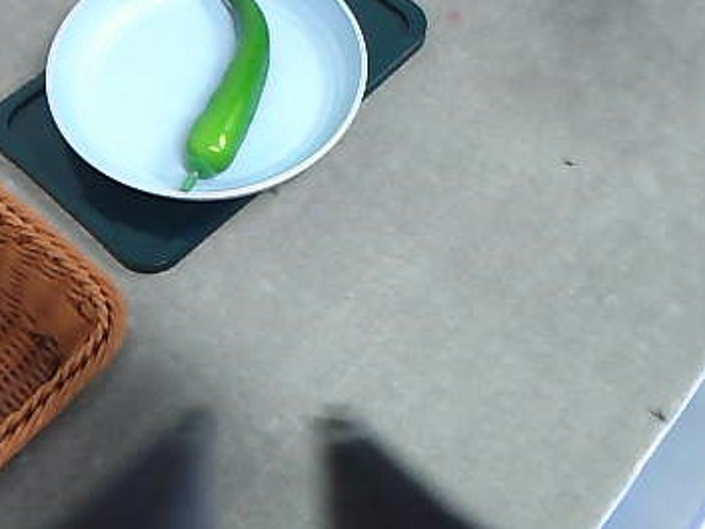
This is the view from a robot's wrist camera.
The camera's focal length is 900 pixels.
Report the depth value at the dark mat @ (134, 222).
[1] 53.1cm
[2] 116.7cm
[1] 53.1cm
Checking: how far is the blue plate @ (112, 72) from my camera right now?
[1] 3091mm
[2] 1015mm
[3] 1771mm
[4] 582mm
[4] 582mm
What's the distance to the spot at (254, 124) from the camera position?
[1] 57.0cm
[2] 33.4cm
[1] 57.0cm
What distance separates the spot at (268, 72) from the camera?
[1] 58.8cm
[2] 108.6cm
[1] 58.8cm
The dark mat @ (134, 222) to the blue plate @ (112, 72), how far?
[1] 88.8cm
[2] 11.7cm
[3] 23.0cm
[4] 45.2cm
[2] 11.7cm
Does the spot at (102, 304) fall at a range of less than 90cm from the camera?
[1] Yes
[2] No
[1] Yes
